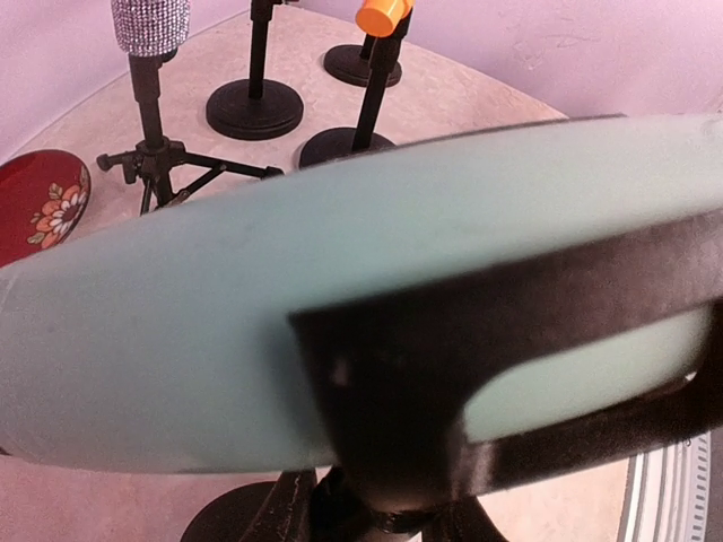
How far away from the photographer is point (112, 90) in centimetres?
40.8

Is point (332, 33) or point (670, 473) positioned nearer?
point (670, 473)

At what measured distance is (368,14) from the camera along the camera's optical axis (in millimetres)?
201

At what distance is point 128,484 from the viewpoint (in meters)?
0.196

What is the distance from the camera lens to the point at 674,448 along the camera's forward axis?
0.927 ft

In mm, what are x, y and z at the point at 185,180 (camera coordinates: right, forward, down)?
(-167, 346, -87)

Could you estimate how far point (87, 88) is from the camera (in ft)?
1.326

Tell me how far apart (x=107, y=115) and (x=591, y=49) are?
30.53 inches

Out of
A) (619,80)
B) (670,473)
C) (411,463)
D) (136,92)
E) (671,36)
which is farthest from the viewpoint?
(619,80)

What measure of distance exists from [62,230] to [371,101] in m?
0.292

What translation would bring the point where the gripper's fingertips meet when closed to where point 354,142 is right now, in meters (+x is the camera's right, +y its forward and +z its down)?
(-0.010, 0.273, -0.173)

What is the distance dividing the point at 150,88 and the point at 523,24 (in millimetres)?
667

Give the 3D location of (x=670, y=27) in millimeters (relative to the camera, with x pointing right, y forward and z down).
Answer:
(543, 461, -431)

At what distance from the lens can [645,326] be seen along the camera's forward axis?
0.053 m

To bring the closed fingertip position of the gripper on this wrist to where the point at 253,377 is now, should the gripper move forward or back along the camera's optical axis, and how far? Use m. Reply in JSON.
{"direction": "back", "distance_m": 0.036}

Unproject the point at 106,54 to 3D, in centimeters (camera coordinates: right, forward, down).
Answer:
(-34.3, 40.3, -29.1)

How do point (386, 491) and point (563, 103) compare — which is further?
point (563, 103)

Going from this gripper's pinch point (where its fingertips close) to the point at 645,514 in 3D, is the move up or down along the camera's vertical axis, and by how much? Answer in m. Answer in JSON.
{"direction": "down", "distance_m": 0.162}

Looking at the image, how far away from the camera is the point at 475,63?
27.52 inches

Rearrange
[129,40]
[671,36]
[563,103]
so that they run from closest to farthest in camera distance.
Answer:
[129,40]
[671,36]
[563,103]

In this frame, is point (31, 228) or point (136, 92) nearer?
point (136, 92)

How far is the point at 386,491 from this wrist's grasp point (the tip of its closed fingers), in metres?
0.032

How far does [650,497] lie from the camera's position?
0.252 meters

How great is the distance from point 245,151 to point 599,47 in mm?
644

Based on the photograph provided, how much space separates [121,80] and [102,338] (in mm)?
525

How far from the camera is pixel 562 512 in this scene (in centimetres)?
23.9

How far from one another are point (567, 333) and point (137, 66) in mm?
261
